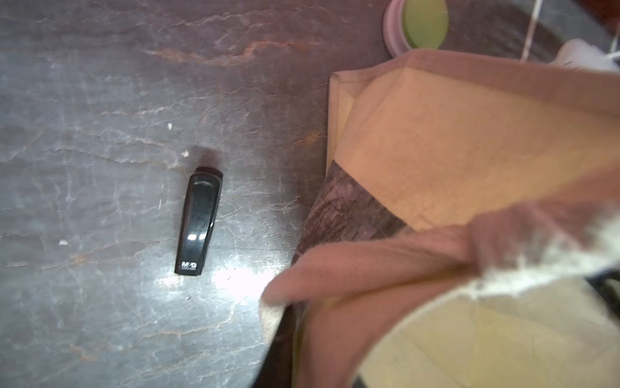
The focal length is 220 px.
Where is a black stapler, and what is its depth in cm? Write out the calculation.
Position in the image: (199, 221)
Edge pixels: (182, 217), (214, 223)
Size in pixels = √((214 - 182)² + (223 - 217)²) = 33 px
Real size ≈ 3.0 cm
Distance from the camera = focal length × real size / size in pixels = 220 × 3.0 / 33 = 20.0 cm
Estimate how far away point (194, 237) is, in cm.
21.5
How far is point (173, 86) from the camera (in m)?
0.222
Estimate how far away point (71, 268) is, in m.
0.214
